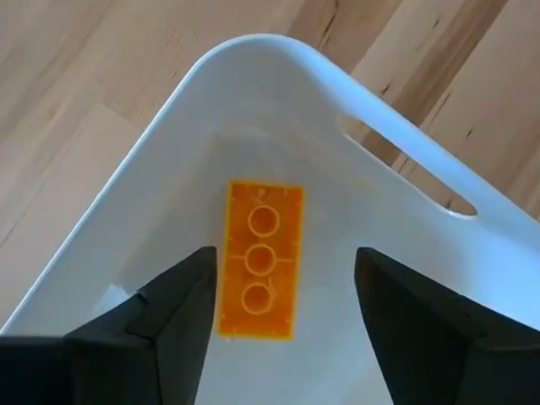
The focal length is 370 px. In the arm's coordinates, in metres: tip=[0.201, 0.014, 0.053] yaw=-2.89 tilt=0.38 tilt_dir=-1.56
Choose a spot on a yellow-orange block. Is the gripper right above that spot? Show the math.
Yellow-orange block: pixel (260, 258)
Spot straight below the gripper: (276, 252)
Gap right in the picture ≈ -0.007 m
Gap up in the picture ≈ -0.001 m
Picture right, in the arm's axes = (cos(yaw), sin(yaw)) = (cos(-2.89), sin(-2.89)) = (-0.969, -0.249)
Picture up, in the arm's axes = (-sin(yaw), cos(yaw)) = (0.249, -0.969)
Move = gap right × picture right + gap up × picture up = -0.007 × (-0.969, -0.249) + (-0.001) × (0.249, -0.969) = (0.007, 0.003) m
Target = tip + move = (0.201, 0.014) + (0.007, 0.003) = (0.208, 0.017) m
Distance to move = √(0.007² + 0.003²) = 0.008 m
Lined up (within 0.02 m)? 0.008 < 0.02, so yes
